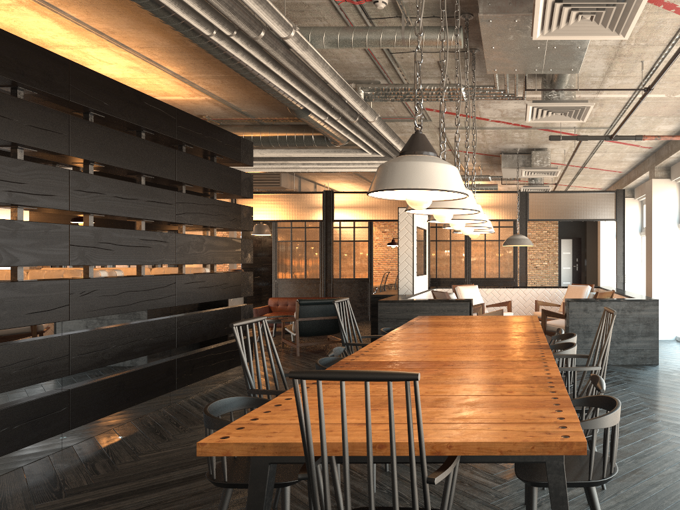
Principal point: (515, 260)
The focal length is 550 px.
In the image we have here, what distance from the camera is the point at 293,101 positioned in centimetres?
514

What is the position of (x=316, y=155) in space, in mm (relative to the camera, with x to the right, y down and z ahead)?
(-2649, -1404, 7350)

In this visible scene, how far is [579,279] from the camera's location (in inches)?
727

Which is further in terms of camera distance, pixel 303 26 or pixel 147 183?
pixel 147 183

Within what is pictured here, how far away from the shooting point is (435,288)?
34.2 ft

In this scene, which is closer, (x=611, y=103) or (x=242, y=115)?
(x=611, y=103)

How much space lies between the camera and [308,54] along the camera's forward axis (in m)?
3.72

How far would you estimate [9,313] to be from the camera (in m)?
3.42

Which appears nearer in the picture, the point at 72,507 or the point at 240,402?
the point at 240,402

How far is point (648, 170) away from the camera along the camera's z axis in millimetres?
9632

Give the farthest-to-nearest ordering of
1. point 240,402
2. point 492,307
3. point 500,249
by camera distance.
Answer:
point 500,249
point 492,307
point 240,402

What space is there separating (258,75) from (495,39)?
2013 millimetres

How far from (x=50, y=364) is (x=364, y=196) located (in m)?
7.72

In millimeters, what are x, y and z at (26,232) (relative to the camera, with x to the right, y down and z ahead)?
(-3131, -182, 3537)

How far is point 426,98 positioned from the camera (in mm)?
5294

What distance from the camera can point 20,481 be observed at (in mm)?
3333

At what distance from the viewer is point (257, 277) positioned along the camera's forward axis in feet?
55.6

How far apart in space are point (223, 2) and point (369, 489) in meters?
2.76

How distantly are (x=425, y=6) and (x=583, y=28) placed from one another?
4.04 ft

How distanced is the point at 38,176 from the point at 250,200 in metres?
7.90

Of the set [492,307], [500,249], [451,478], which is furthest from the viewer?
[500,249]

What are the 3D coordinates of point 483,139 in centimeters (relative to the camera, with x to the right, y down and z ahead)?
(-48, -178, 812)

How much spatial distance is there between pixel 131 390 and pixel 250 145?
3.14 metres
